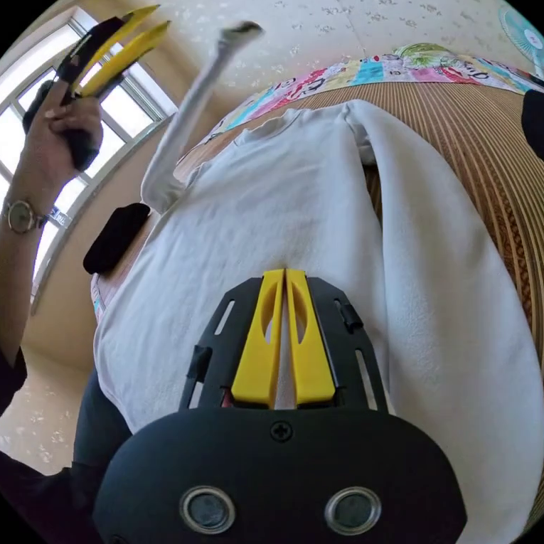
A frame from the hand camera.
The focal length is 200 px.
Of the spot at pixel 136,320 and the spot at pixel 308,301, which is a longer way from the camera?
the spot at pixel 136,320
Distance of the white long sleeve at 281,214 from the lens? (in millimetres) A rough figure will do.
about 201 millimeters
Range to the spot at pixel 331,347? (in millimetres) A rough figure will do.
about 72 millimeters
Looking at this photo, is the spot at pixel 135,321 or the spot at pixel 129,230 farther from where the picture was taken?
the spot at pixel 129,230
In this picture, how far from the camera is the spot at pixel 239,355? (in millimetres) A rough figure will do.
about 71 millimeters
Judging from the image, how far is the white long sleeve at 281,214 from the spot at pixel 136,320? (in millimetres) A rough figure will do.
about 244 millimeters
